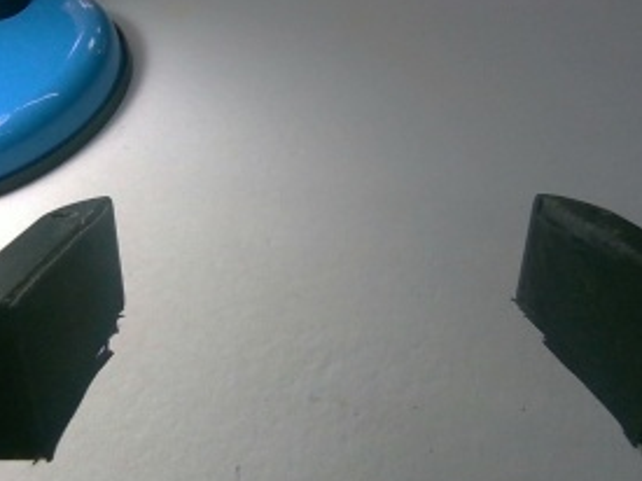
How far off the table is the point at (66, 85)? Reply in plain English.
It's 0.020m up.
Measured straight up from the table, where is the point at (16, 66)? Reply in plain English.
Its height is 0.024m.
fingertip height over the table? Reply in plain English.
The drop is 0.047m.
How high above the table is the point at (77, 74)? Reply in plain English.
It's 0.021m up.
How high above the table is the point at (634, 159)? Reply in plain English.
Its height is 0.000m.
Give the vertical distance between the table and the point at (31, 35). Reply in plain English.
It's 0.025m up.
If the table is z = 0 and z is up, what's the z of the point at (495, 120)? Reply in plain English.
It's 0.000m up.
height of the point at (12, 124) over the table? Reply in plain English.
It's 0.020m up.
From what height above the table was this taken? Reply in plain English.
It's 0.141m up.
